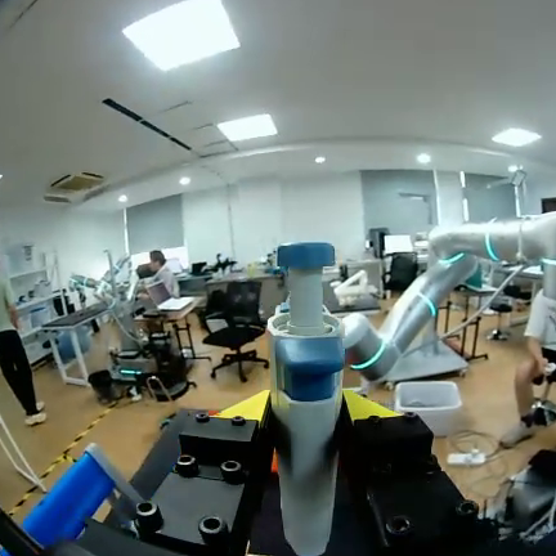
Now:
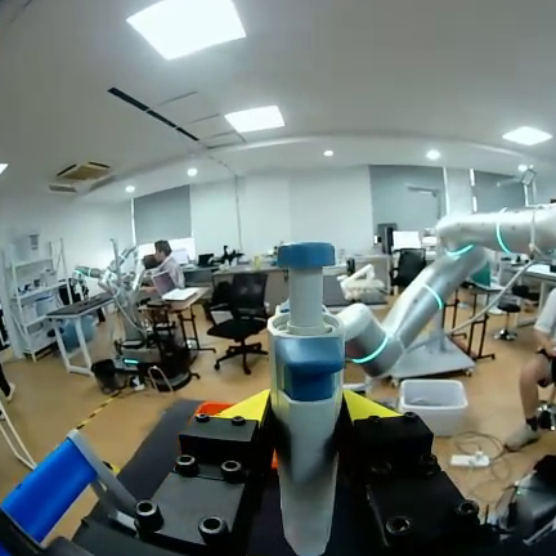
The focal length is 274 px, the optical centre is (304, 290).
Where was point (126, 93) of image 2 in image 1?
[120, 104]
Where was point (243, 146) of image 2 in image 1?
[236, 154]
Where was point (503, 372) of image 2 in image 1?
[497, 371]
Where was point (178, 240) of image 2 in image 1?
[170, 249]
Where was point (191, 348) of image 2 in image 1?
[186, 357]
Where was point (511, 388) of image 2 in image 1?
[506, 386]
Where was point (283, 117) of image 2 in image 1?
[276, 125]
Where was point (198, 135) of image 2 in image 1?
[191, 145]
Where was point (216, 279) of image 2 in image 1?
[210, 288]
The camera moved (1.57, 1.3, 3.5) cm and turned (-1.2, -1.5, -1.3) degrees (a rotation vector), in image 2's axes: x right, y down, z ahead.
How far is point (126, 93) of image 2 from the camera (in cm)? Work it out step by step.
In image 1: (120, 104)
Lens distortion: too large to triangulate
Depth ≈ 144.3 cm
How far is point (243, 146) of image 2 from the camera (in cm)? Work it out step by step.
In image 1: (236, 154)
Lens distortion: too large to triangulate
Depth ≈ 341.8 cm
